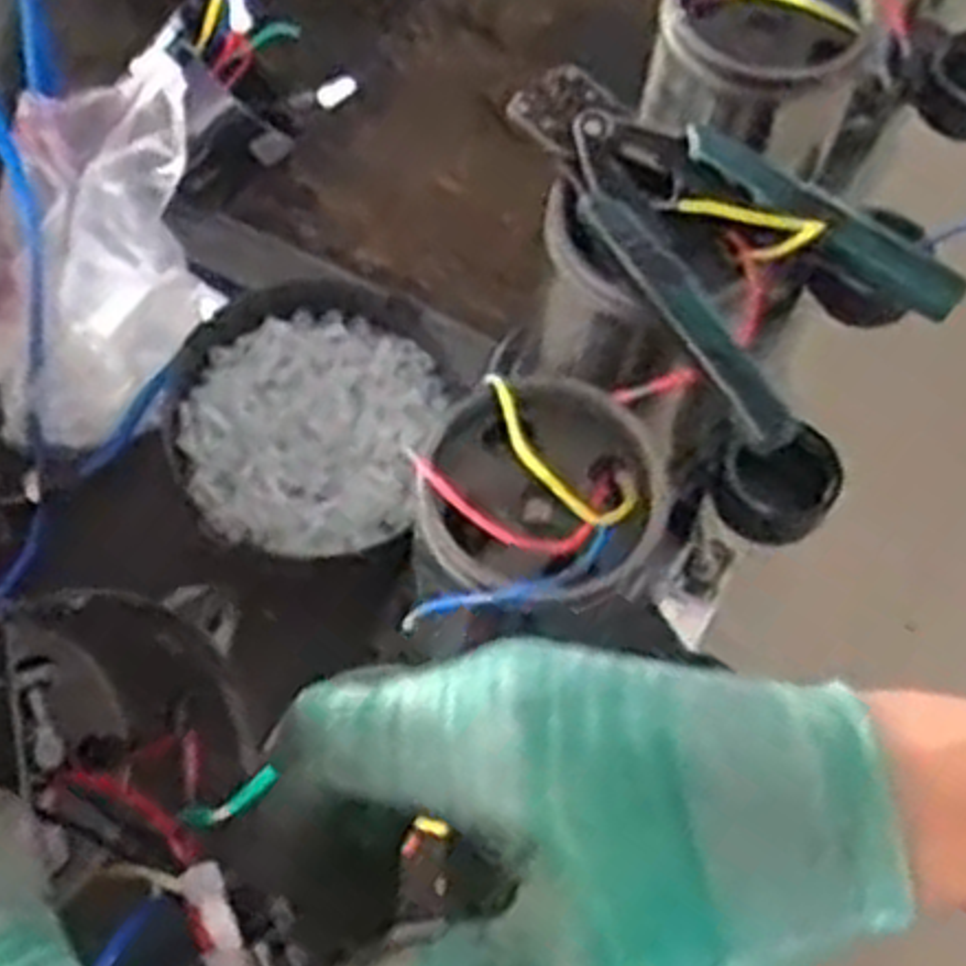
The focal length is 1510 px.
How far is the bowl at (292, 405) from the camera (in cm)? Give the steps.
Opposite edges: (164, 392), (461, 392)
Actual size ≈ 14.8 cm
Size in pixels = 461 − 164 = 297 px
Distance = focal length × actual size / size in pixels = 1510 × 14.8 / 297 = 75.2 cm
